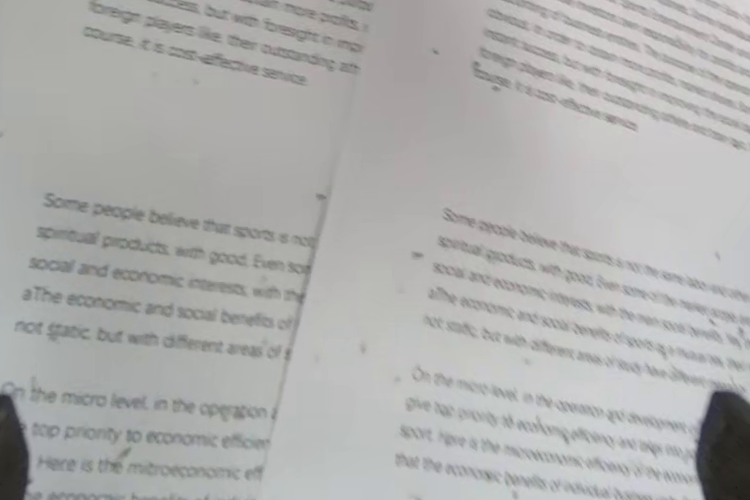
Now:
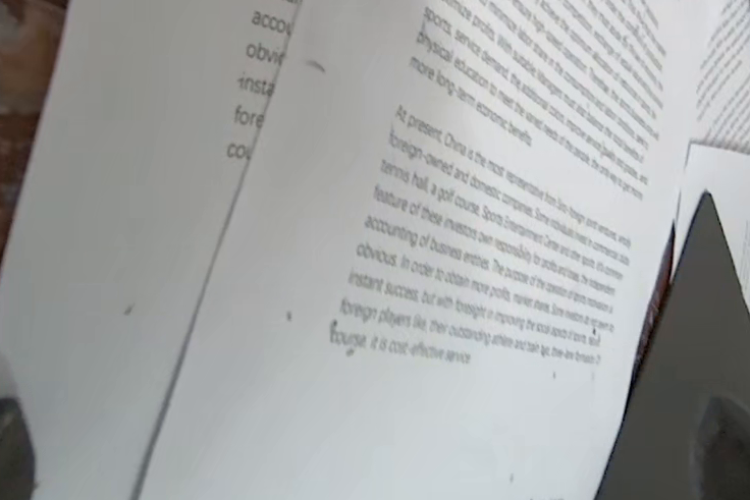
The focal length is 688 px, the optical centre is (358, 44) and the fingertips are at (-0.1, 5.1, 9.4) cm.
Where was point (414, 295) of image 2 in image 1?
[554, 57]
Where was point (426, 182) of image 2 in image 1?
out of view
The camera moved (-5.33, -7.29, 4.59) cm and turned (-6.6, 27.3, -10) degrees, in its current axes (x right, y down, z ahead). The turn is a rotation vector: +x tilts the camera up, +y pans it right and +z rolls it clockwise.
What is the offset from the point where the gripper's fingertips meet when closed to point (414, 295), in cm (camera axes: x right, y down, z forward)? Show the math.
In image 1: (554, 57)
Lens distortion: small
Without the rotation = (554, 57) rotated by (6.6, -27.3, 10) degrees = (223, -19)
Parallax in y = -19 − 295 = -314 px
Pixels from centre = -19 − 44 = -63 px
Depth = (focal length × move down − pixels from centre × move ahead) ÷ parallax = (688 × (-7.29) − (-63) × 4.59) ÷ (-314) = (-5015.52 − (-289.17)) ÷ (-314) = -4726.35 ÷ (-314) = 15.1 cm
Right of the camera ≈ 1.2 cm
Down from the camera ≈ 5.2 cm
Offset = (right, down, depth) − fingertips = (1.2, 5.2, 15.1) − (-0.1, 5.1, 9.4) = (1.3, 0.1, 5.7) cm
Between the fingers? no
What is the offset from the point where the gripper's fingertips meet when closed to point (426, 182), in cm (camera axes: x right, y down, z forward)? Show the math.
In image 1: out of view, so can't triangulate
Depth by eye ≈ 16.0 cm
Right of the camera ≈ 1.6 cm
Down from the camera ≈ 3.0 cm
Offset = (right, down, depth) − fingertips = (1.6, 3.0, 16.0) − (-0.1, 5.1, 9.4) = (1.7, -2.1, 6.6) cm
Between the fingers? no
